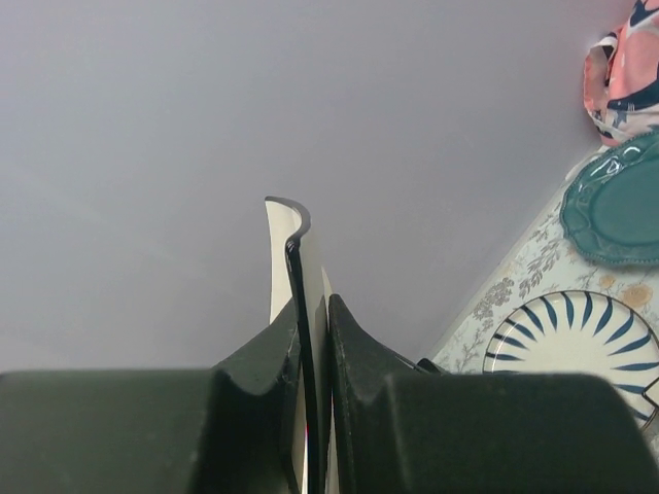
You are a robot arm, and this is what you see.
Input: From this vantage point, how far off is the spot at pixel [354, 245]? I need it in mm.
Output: Close to 581mm.
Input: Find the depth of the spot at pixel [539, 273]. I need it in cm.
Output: Its depth is about 58.0cm.
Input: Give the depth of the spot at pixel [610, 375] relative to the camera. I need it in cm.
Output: Depth: 43.8cm.
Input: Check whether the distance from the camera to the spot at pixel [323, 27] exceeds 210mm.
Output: yep
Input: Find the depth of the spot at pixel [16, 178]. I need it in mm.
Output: About 437mm from the camera.
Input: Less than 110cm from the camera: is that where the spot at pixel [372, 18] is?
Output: yep
